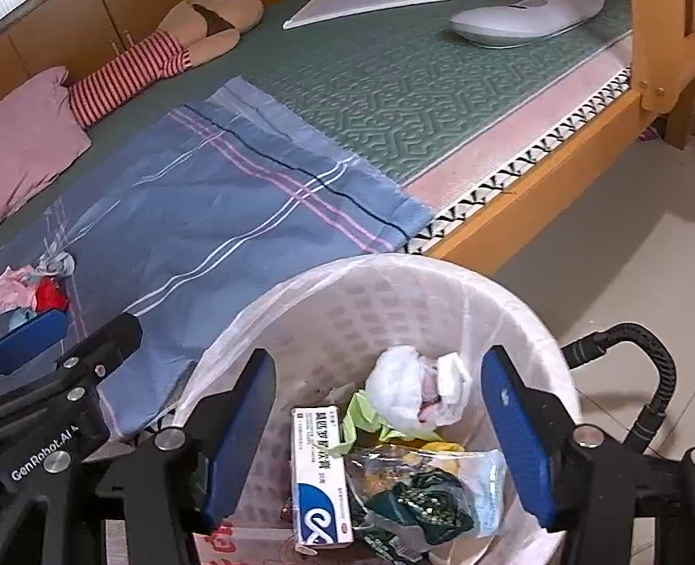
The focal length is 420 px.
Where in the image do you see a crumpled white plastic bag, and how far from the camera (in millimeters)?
[412, 387], 334 millimeters

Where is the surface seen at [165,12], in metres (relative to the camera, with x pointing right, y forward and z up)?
(-0.725, 1.253, 1.002)

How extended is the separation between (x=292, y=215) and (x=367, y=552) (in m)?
0.363

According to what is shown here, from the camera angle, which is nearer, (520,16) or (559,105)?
(559,105)

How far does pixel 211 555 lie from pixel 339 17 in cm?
120.4

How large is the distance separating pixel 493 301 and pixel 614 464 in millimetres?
198

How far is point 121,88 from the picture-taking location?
1.052 meters

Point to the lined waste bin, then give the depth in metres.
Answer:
[389, 278], 0.315 metres

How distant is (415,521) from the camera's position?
26.4 centimetres

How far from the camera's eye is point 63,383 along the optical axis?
0.123 meters

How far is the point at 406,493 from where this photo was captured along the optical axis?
0.900ft

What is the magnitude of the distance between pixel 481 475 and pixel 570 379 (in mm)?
108

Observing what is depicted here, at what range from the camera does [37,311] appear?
1.564 ft

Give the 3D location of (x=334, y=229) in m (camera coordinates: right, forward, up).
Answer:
(-0.014, 0.439, 0.055)

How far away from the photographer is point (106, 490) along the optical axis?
0.070 metres

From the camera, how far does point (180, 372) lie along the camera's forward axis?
362 millimetres

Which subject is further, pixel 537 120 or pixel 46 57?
pixel 46 57

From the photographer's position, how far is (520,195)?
0.455 m

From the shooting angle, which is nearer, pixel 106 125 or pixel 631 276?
pixel 631 276

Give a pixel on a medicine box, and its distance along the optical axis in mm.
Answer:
(320, 479), 325 mm
